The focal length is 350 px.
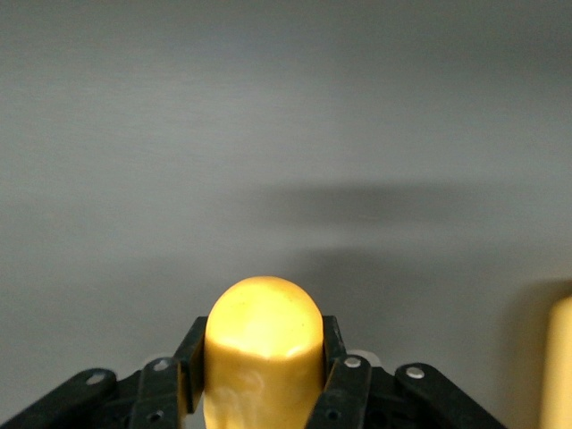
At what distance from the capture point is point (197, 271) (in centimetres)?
25.9

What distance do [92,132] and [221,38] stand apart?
0.110 meters

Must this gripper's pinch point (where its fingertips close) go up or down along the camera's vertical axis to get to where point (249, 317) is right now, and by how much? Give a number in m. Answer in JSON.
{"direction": "up", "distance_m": 0.022}

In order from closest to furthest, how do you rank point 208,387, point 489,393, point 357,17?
point 208,387, point 357,17, point 489,393

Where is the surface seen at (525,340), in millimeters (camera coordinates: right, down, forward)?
(188, 97, 273)

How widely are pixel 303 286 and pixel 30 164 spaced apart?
0.706 ft

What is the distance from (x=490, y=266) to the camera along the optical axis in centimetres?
26.1

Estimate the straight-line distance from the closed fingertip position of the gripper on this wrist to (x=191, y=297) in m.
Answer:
0.118

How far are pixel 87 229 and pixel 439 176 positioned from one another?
25.9 cm

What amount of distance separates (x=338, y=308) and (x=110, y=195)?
0.618 feet

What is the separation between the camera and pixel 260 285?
0.500ft

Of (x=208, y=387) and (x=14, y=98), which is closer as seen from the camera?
(x=208, y=387)

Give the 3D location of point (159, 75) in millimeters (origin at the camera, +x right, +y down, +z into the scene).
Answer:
(-88, -97, 234)

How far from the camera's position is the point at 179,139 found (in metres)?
0.242

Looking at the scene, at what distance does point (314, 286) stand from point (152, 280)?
12.2 cm

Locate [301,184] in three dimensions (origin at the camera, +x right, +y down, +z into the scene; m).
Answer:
(0.009, -0.024, 0.248)

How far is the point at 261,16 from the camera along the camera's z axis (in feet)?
0.747

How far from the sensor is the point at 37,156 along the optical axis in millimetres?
243

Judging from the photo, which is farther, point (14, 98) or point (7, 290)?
point (7, 290)

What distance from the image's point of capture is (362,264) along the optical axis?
10.23 inches

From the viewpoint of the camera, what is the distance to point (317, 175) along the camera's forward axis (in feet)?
0.811

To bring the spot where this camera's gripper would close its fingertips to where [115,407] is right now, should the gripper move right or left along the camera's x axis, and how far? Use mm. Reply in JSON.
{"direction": "left", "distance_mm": 42}

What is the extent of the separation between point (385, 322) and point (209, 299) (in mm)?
137

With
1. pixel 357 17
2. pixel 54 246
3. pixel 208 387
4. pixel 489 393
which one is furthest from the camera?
pixel 489 393

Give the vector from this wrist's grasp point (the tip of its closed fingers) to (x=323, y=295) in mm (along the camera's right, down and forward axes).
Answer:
(37, -4, 100)

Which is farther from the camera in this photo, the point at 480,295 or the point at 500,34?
the point at 480,295

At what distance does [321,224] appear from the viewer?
0.254m
